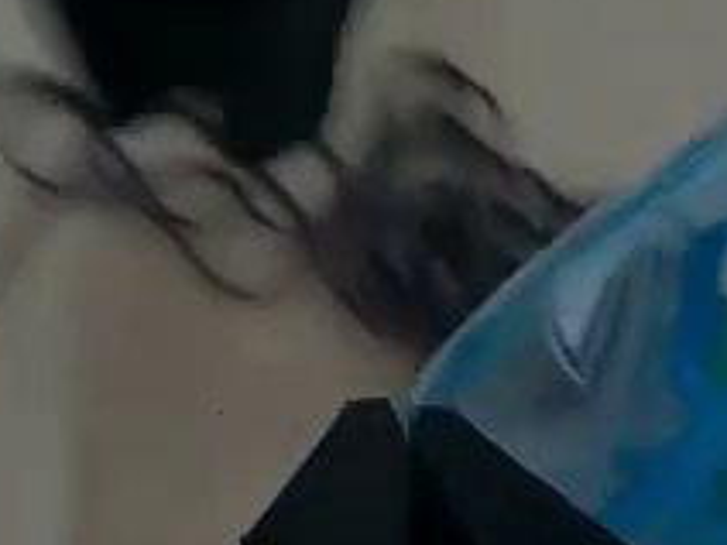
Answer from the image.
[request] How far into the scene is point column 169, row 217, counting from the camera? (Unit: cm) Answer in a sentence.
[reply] The depth is 29.1 centimetres.
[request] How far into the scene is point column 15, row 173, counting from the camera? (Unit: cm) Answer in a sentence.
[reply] The depth is 28.4 centimetres.
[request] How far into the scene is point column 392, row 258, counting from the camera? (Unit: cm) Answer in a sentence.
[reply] The depth is 30.0 centimetres.
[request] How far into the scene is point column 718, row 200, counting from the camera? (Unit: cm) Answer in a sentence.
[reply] The depth is 32.8 centimetres.
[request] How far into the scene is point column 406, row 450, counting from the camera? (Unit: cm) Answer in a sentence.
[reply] The depth is 9.2 centimetres.
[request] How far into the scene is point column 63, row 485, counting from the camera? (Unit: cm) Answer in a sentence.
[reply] The depth is 26.8 centimetres.
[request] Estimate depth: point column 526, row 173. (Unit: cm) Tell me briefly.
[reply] Roughly 31.6 centimetres.
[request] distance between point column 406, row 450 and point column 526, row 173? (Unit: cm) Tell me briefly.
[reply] Roughly 23.1 centimetres in a straight line.
